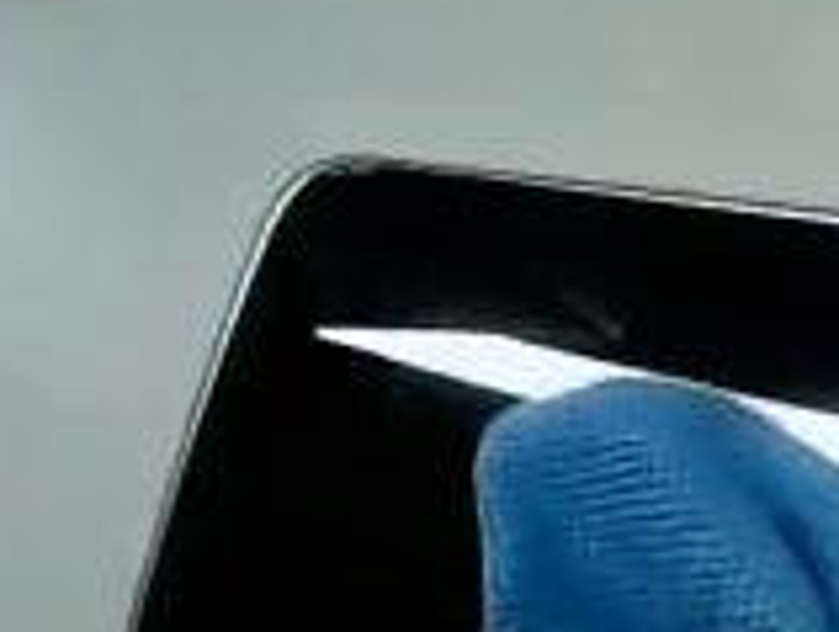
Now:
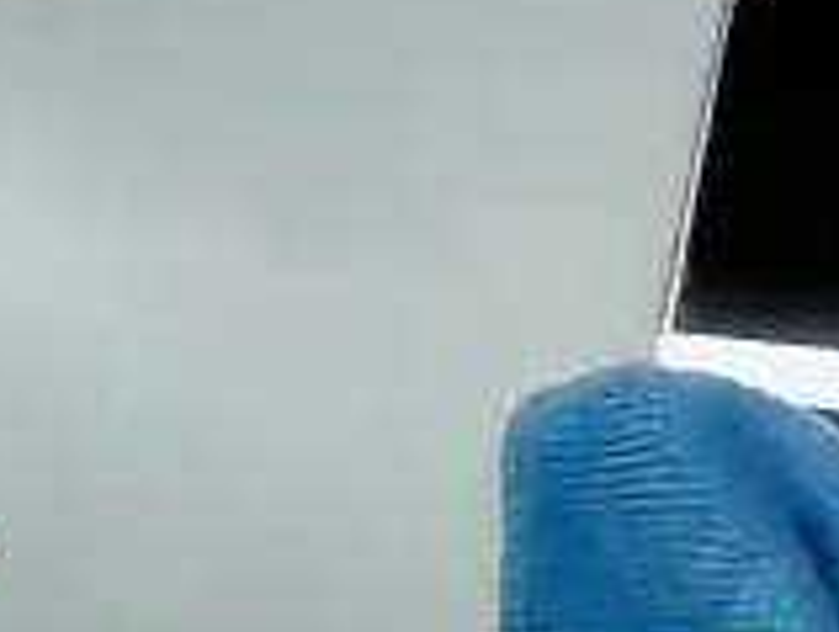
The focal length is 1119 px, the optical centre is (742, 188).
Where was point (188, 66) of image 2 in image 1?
out of view
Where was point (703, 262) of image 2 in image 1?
[224, 411]
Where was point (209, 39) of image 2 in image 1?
[6, 142]
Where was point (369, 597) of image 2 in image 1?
[19, 611]
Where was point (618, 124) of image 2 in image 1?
[209, 284]
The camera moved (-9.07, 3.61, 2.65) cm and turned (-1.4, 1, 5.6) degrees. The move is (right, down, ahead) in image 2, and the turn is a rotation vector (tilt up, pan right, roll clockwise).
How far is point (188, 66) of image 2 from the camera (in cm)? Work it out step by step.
Same point in image 1: out of view, so can't triangulate
Depth ~ 23.8 cm
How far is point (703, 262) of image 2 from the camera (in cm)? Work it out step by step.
Same point in image 1: (224, 411)
Lens distortion: too large to triangulate
Depth ~ 16.4 cm
